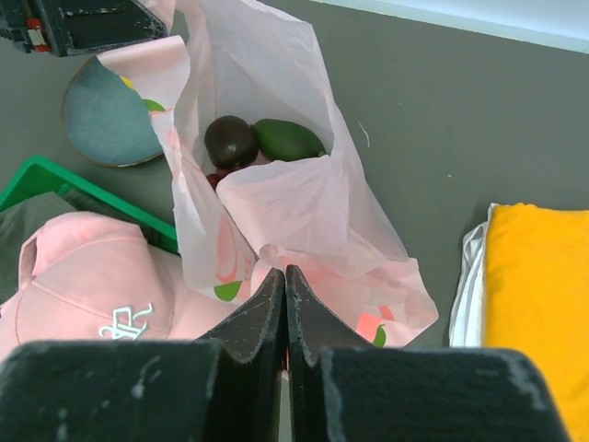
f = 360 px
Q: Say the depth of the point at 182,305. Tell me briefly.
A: About 0.388 meters.
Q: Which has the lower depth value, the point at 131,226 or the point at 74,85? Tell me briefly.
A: Going with the point at 131,226.
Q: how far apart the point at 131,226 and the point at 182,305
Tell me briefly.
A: That's roughly 0.100 meters.
